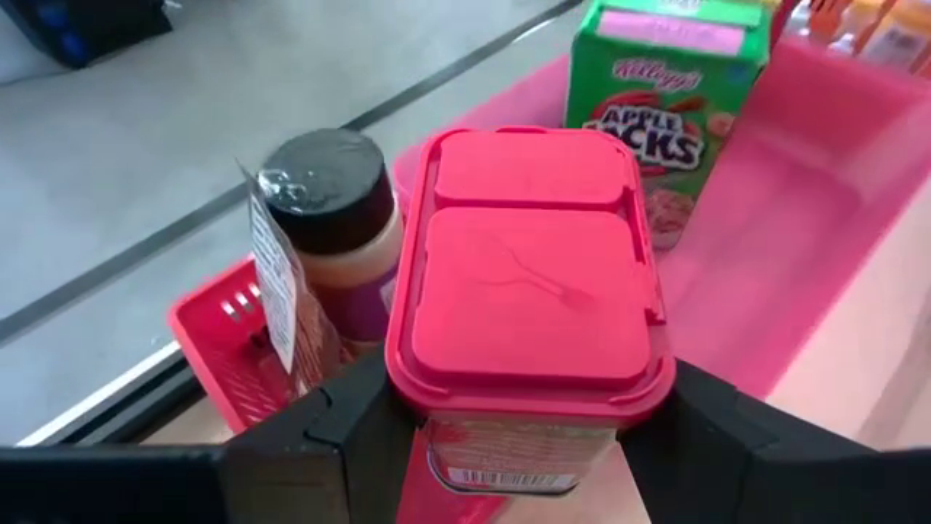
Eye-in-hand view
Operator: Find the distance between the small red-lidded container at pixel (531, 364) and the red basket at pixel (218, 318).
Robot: About 19.8 centimeters
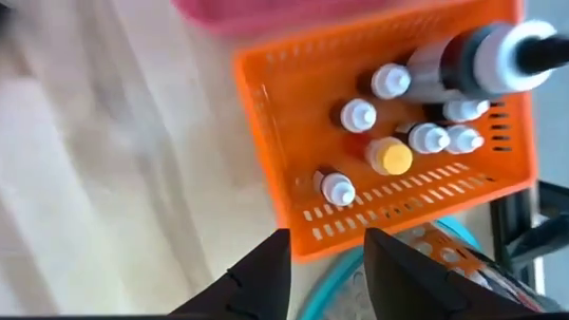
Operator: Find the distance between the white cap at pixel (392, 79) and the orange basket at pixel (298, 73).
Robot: About 6.1 centimeters
